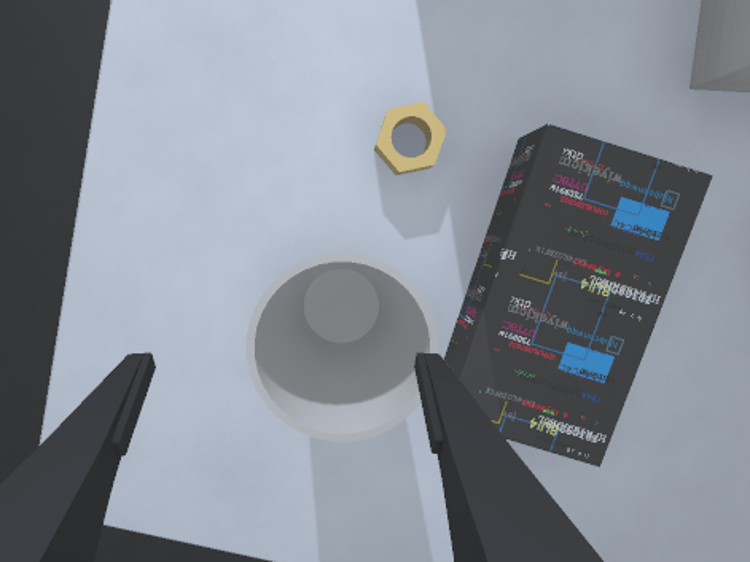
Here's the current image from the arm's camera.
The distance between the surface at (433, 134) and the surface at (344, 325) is 11.2cm.
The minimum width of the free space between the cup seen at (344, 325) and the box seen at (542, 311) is 3.7cm.
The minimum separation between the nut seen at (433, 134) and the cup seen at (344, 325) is 5.2cm.
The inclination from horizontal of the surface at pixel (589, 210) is 0 degrees.
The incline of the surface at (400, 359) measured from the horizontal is 84 degrees.
